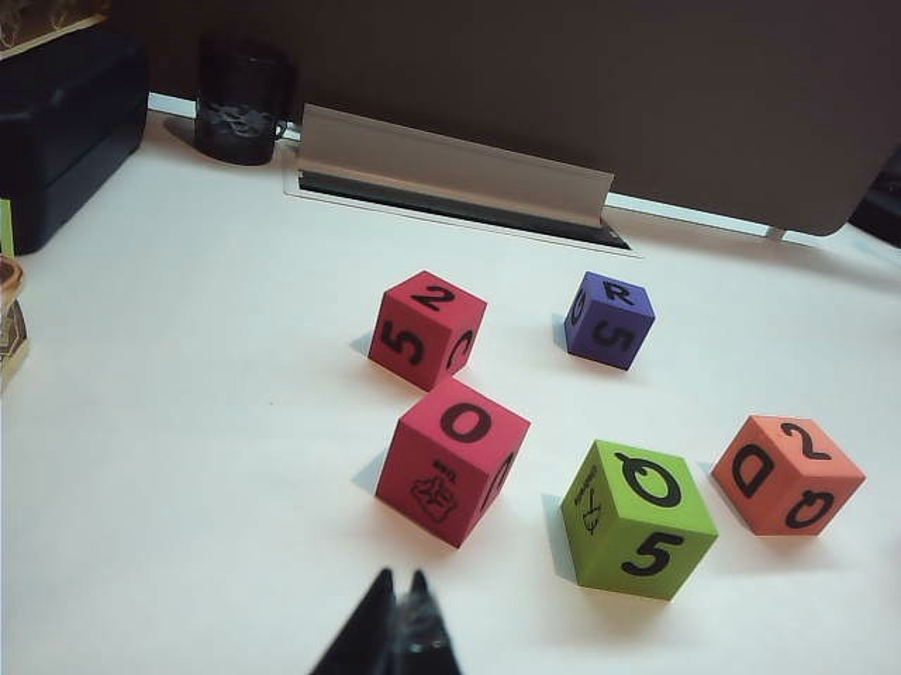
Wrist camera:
The range from the camera to the red cube at (430, 319) is 38.0 centimeters.
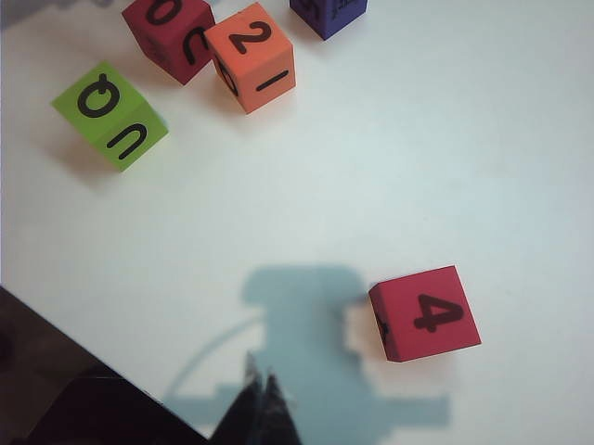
The range from the camera to the red cube at (423, 317) is 26.2 centimeters.
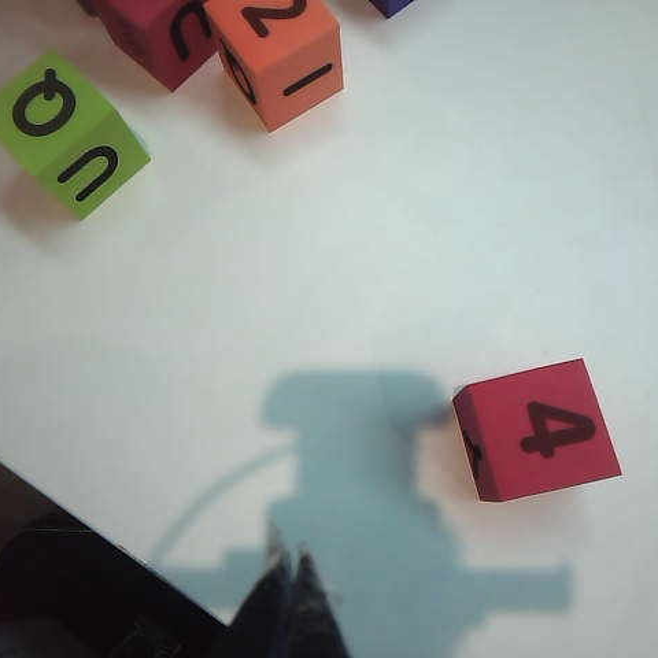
The range from the camera to the orange block is 30.5 centimeters.
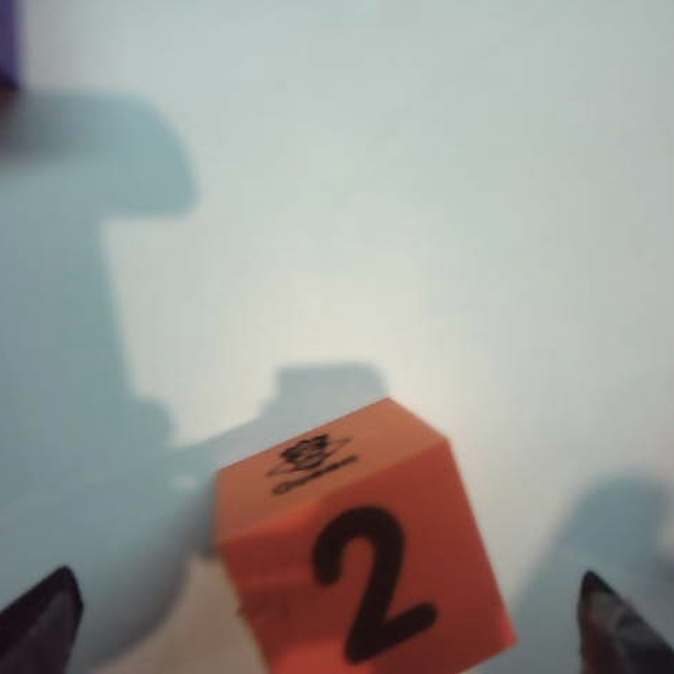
The range from the camera to the orange block is 13.1 centimeters.
